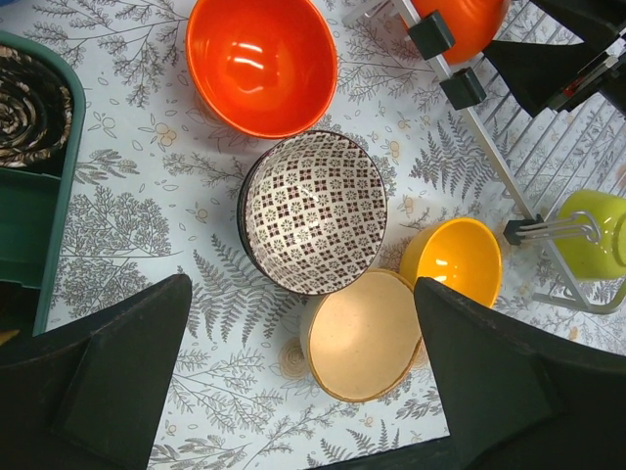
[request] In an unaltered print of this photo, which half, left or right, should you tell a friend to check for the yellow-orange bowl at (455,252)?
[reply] right
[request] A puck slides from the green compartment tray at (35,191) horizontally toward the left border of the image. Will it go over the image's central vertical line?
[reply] no
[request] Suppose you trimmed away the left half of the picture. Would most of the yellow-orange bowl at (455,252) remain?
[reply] yes
